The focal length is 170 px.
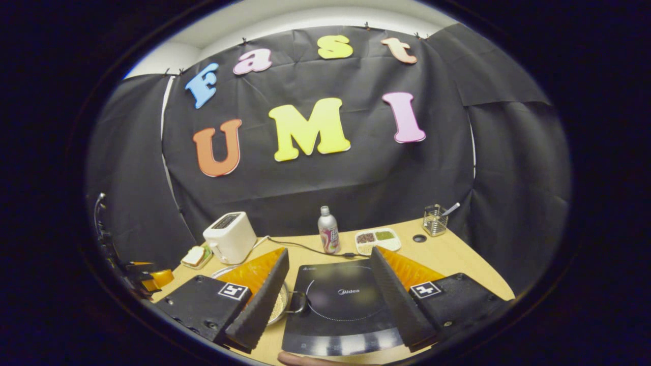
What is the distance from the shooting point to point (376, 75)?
2.268ft

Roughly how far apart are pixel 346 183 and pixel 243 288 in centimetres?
75.6

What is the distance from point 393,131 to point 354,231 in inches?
23.25

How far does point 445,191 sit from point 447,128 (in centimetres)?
42.5

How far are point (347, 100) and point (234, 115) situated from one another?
0.605 meters

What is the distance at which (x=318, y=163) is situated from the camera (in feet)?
2.587

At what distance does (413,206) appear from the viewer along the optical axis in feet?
2.667

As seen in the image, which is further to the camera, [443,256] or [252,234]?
[252,234]

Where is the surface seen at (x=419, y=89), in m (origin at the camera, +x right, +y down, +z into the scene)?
(0.543, -0.649, 0.680)

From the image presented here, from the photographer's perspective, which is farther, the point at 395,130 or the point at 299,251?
the point at 395,130

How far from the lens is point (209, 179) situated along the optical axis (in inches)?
29.12

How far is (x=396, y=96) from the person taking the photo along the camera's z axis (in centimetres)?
71.0

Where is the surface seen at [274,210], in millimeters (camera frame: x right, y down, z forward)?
(-270, 139, 816)

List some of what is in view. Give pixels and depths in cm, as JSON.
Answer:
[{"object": "cooktop", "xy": [338, 302], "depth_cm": 28.7}]

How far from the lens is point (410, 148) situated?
756 mm

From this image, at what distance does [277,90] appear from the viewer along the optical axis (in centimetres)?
69.4

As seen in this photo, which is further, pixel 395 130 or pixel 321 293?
pixel 395 130

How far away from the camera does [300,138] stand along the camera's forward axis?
76.3 centimetres
